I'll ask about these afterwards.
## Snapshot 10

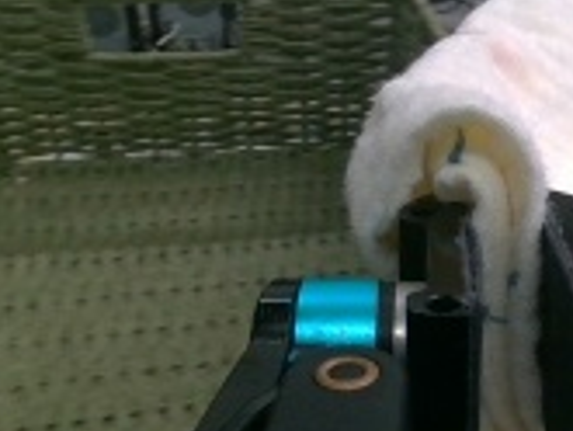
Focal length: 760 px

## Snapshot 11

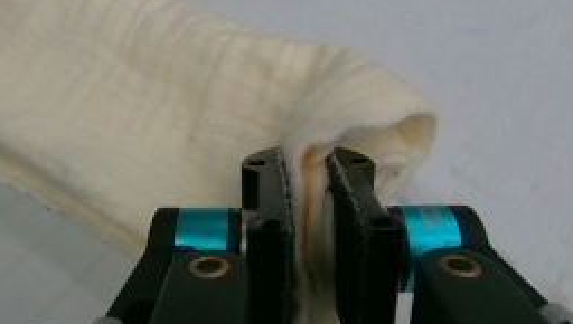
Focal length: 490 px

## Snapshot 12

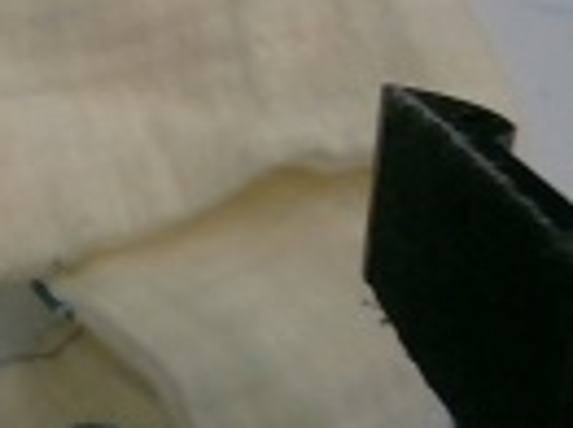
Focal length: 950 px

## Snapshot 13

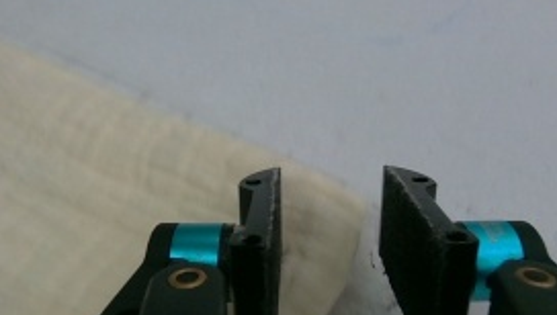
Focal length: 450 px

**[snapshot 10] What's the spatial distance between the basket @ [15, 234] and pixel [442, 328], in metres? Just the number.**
0.374

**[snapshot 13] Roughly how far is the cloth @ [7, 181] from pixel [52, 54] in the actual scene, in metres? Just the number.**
0.060

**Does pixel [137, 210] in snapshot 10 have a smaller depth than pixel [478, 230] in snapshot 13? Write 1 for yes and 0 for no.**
0

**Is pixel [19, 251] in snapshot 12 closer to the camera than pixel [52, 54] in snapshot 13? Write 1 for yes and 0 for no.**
1

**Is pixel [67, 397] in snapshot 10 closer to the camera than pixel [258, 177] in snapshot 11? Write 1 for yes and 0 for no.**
0

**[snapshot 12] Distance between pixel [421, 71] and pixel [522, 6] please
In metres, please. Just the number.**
0.080

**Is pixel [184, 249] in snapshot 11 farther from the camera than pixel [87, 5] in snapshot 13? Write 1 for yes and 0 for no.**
0

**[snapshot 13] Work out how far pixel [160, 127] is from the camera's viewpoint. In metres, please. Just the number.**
0.150

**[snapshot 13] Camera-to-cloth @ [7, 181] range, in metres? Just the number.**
0.142

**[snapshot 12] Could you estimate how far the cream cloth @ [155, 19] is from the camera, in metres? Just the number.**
0.159

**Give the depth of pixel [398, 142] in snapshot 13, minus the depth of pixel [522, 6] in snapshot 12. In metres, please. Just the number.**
-0.099

